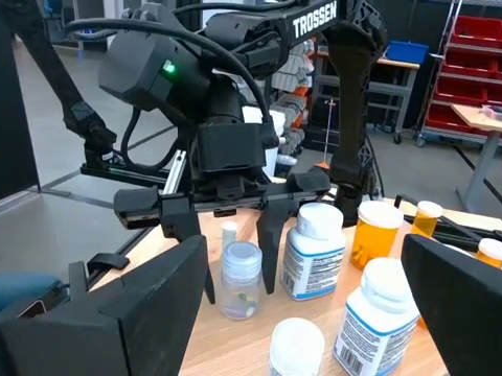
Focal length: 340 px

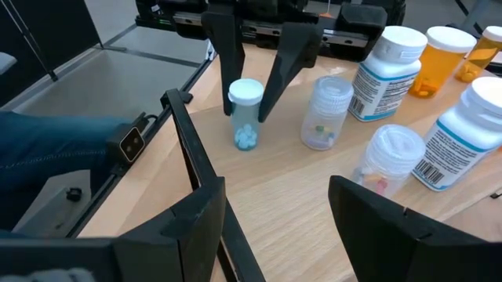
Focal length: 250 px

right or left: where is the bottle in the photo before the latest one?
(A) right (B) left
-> A
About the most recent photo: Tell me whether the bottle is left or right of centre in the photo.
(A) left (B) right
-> B
